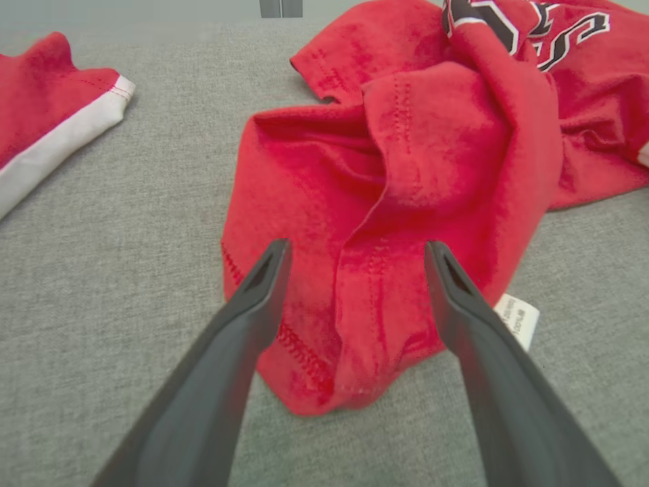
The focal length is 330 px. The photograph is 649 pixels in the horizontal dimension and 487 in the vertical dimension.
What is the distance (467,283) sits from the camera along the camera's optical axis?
83mm

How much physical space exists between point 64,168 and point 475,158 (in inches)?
7.28

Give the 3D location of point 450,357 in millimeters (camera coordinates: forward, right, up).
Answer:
(116, 45, -41)

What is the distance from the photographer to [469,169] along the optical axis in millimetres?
117

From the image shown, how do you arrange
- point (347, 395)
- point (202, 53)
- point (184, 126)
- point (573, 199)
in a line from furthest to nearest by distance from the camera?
point (202, 53) → point (184, 126) → point (573, 199) → point (347, 395)

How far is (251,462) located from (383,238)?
0.267 ft

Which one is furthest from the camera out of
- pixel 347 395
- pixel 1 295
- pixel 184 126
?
pixel 184 126

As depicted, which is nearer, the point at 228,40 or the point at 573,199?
the point at 573,199

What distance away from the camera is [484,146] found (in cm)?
11.7

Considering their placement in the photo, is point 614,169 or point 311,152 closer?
point 311,152

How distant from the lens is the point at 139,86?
0.20m

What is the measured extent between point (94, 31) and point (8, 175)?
19.9cm

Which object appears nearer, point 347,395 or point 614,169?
point 347,395

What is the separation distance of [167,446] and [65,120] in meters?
0.17

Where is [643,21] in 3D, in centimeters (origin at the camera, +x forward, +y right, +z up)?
(17.1, 19.1, 13.3)

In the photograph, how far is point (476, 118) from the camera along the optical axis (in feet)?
0.39

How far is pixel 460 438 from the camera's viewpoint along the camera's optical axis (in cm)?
10.4

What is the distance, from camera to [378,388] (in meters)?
0.10

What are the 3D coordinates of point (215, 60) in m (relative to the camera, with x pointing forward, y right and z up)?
(0.229, -0.076, 0.128)

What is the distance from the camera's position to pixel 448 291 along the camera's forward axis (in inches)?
3.20

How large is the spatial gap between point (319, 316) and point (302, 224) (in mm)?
33

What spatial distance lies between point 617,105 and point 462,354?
0.18 meters

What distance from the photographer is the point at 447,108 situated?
0.12 meters
